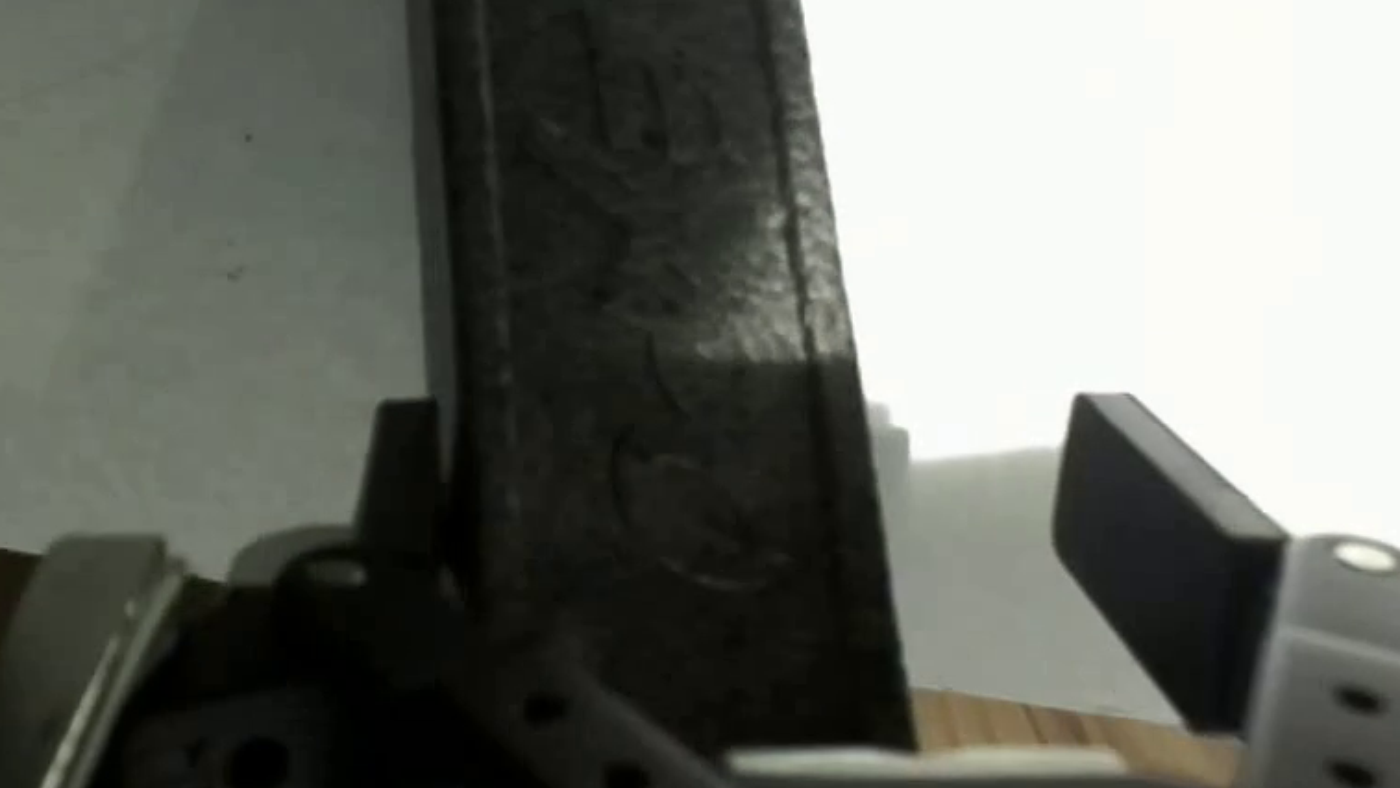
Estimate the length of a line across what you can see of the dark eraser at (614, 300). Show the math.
Actual size: about 4.9 cm
Edges: (447, 326), (838, 267)
Size in the image = sqrt((838 - 447)^2 + (326 - 267)^2) = 395 px
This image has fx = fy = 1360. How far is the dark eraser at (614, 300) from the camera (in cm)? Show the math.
Depth = focal length * actual size / size in the image = 1360 * 4.9 / 395 = 16.9 cm
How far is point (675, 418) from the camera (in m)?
0.157
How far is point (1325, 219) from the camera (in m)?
0.207
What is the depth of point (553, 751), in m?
0.088
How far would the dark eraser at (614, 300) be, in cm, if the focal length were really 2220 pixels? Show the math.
Depth = focal length * actual size / size in the image = 2220 * 4.9 / 395 = 27.5 cm
